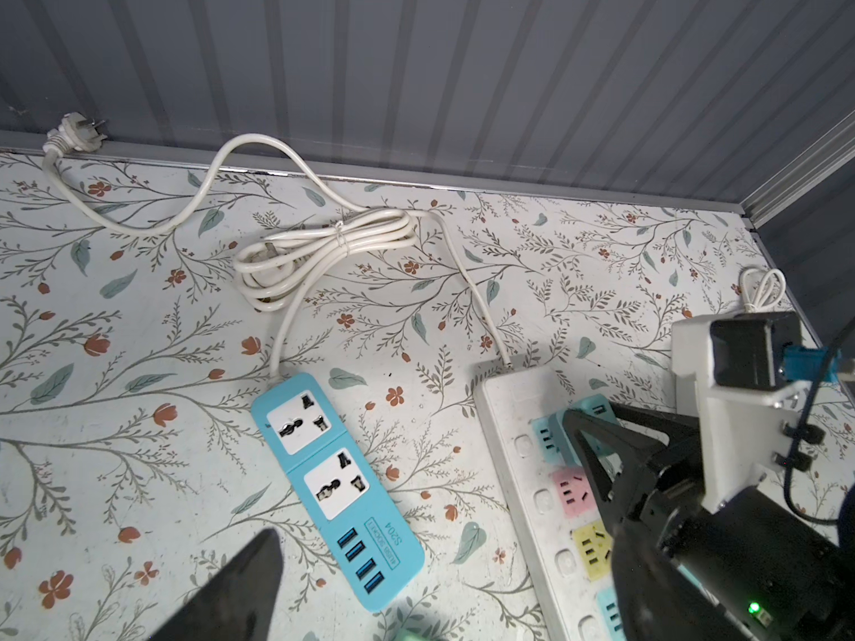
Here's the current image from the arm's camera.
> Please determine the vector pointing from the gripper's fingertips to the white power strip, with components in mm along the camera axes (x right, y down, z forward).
(65, 2, 240)
